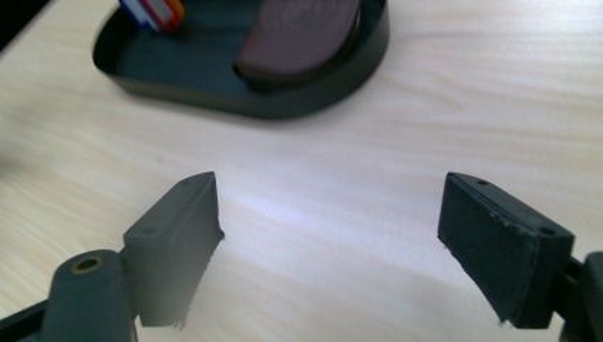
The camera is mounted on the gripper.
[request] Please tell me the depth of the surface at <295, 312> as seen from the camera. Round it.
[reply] 6 in
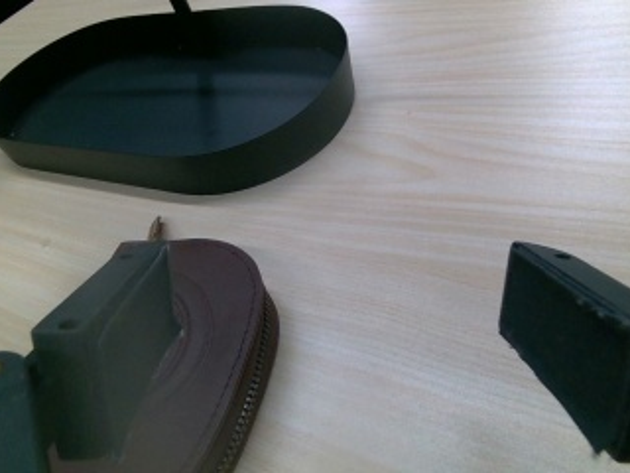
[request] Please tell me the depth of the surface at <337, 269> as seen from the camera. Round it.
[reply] 7 in
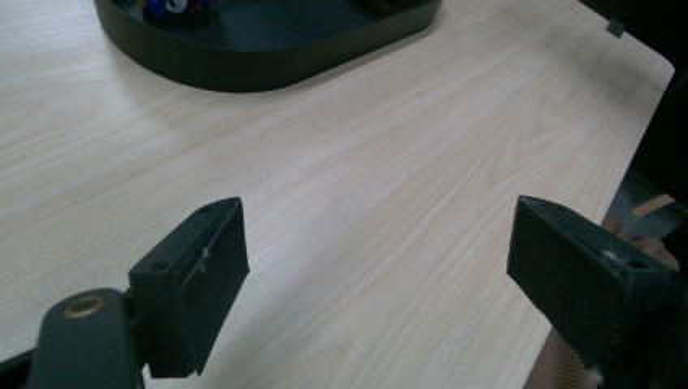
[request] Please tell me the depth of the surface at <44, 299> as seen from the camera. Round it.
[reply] 5 in
